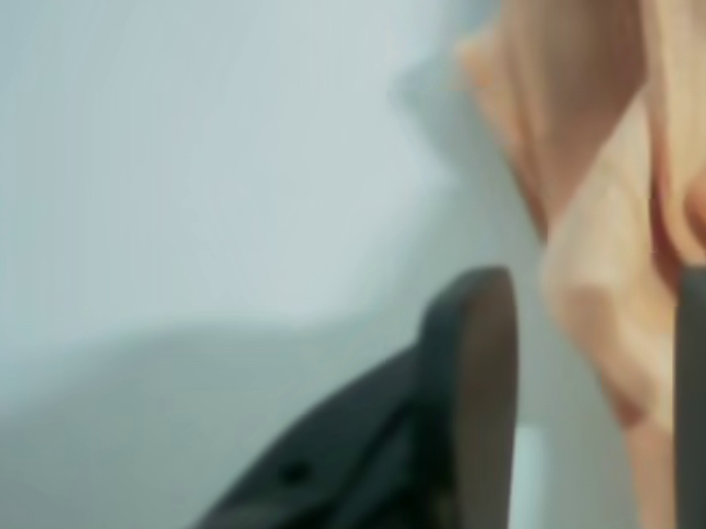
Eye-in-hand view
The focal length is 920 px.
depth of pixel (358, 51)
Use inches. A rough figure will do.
Close to 7 in.
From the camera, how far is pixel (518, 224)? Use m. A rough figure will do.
0.17 m.
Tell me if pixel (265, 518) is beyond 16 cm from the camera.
no
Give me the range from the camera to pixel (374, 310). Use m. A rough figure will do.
0.19 m.
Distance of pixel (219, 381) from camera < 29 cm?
yes
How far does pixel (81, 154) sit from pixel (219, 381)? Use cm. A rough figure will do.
approx 6 cm
